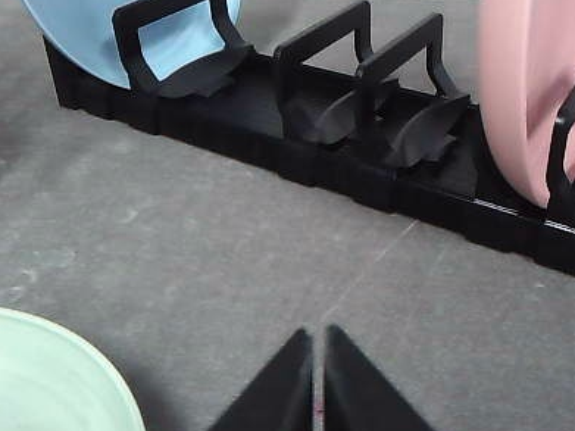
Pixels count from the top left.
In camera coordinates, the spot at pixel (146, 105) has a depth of 17.3 inches.
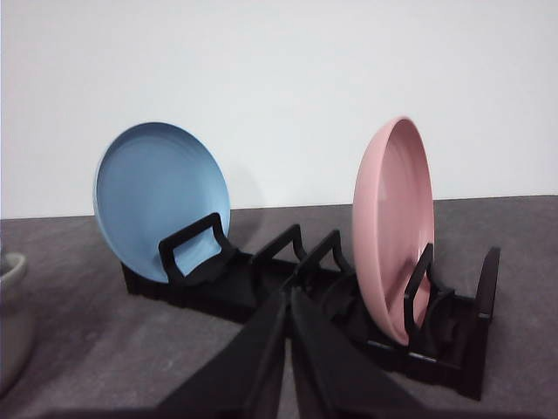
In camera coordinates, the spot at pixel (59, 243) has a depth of 26.4 inches.
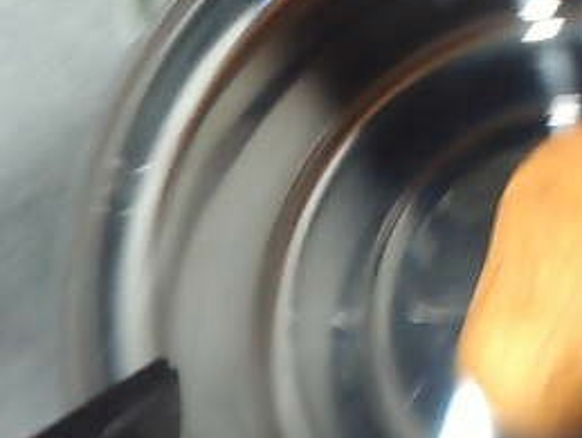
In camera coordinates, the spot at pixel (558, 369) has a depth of 10.2 inches.
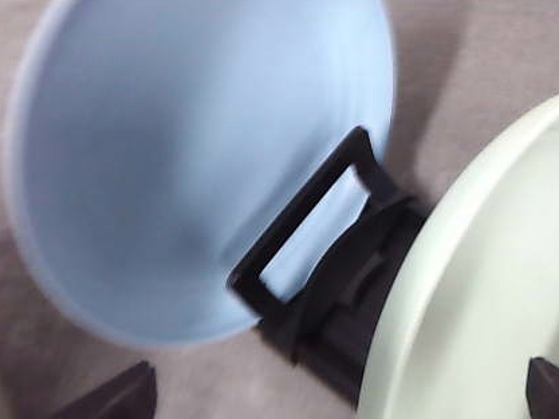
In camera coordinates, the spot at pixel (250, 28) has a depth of 11.0 inches.
